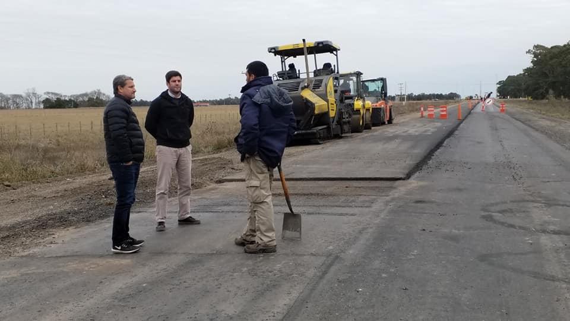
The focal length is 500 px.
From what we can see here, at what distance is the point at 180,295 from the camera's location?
3.97m

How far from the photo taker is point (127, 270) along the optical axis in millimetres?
4652

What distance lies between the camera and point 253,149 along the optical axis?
198 inches

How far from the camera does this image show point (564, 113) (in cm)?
3931

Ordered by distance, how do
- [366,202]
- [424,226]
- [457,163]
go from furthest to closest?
[457,163] > [366,202] > [424,226]

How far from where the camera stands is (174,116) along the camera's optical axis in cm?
610

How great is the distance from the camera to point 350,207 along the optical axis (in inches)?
279

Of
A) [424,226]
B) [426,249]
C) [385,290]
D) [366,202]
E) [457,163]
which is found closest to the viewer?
[385,290]

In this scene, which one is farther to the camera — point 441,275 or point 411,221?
point 411,221

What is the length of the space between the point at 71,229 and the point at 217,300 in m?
3.35

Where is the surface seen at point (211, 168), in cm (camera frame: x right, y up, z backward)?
(-174, -19, -1171)

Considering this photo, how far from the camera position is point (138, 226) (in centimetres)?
643

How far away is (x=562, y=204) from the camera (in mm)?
6949

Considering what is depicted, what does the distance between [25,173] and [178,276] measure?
27.7ft

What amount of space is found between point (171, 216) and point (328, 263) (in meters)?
3.01

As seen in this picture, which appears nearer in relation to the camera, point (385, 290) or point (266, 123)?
point (385, 290)

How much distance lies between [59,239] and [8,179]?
5.82 m

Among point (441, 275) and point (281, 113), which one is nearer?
point (441, 275)

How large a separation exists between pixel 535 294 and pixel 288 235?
2572 millimetres

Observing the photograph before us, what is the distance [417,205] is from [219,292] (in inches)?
154

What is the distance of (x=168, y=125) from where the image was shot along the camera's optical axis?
6.05 m

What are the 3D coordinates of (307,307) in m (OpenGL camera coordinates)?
(0.16, -1.08, -3.66)

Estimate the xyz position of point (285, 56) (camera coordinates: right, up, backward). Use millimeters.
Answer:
(11, 3746, -17984)
